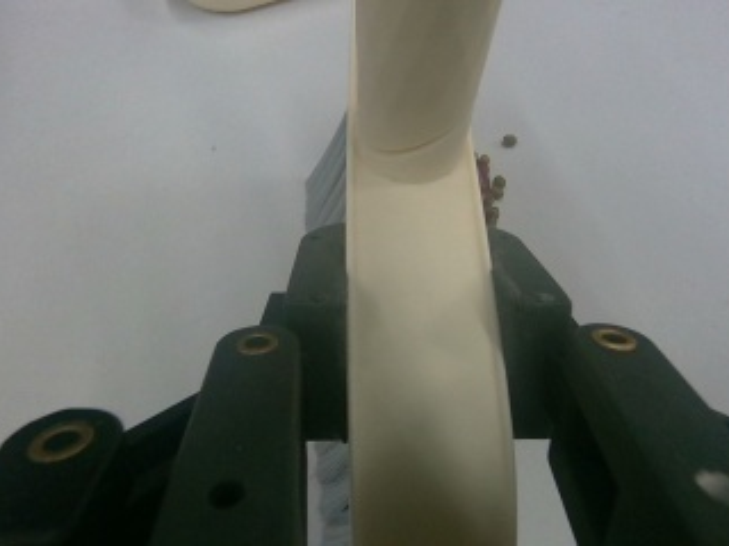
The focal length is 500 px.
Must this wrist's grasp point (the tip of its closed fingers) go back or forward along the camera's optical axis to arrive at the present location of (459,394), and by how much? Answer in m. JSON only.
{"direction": "back", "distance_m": 0.037}

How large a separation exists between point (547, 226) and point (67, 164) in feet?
0.662

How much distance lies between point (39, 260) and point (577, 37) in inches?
10.24

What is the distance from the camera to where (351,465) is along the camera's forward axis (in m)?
0.072

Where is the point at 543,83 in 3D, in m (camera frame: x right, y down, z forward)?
(0.083, -0.088, 0.227)

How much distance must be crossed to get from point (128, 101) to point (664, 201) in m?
0.237

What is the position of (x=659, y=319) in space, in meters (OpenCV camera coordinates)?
(0.103, 0.016, 0.170)

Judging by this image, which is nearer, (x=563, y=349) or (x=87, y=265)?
(x=563, y=349)

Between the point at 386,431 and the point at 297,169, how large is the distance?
0.153 m

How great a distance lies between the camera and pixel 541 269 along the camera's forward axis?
3.42 inches

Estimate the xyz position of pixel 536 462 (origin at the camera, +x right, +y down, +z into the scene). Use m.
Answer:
(0.052, 0.057, 0.148)

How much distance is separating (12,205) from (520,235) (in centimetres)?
20.5

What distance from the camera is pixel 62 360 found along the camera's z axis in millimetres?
170

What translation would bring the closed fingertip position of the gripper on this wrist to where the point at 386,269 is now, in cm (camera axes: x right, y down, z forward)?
(-0.6, -0.7, -2.7)

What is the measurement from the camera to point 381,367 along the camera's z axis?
0.255ft

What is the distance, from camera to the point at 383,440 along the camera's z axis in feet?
0.240

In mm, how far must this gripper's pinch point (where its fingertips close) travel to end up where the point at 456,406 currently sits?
40

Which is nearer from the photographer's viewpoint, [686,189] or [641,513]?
[641,513]

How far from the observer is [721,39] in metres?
0.238

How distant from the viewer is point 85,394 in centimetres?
16.4

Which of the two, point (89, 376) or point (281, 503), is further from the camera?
point (89, 376)

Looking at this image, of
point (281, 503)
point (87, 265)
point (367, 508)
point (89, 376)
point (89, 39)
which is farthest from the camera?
point (89, 39)

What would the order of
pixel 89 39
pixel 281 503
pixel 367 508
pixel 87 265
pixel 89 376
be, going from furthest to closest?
pixel 89 39
pixel 87 265
pixel 89 376
pixel 367 508
pixel 281 503

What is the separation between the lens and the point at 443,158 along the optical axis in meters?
0.090

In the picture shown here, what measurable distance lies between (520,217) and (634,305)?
5.2 centimetres

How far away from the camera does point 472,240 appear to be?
3.46 inches

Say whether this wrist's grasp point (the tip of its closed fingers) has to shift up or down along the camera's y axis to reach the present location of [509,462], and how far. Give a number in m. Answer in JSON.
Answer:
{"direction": "down", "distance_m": 0.021}
